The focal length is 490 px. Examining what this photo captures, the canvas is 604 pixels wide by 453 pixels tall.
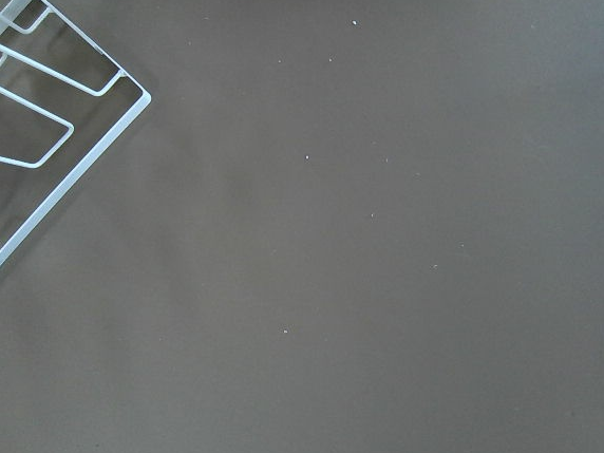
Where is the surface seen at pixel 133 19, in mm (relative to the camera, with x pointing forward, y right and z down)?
(382, -131, -161)

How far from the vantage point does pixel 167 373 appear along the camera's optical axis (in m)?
0.36

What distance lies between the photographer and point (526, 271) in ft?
1.19

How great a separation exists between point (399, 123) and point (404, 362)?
0.585 feet

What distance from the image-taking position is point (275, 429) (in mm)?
360

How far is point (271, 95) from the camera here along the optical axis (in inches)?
14.75

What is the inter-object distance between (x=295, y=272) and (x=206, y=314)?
73 millimetres

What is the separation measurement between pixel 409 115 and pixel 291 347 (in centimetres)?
19.5

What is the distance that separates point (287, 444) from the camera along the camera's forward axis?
1.180 feet

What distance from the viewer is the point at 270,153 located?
37.2 centimetres

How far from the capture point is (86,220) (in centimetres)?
37.4

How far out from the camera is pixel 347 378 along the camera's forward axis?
0.36m

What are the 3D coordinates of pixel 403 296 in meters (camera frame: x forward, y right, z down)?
(0.363, 0.075, 0.052)

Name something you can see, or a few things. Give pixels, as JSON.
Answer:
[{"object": "wire rack", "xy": [30, 129]}]

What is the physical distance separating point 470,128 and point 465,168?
0.101 ft
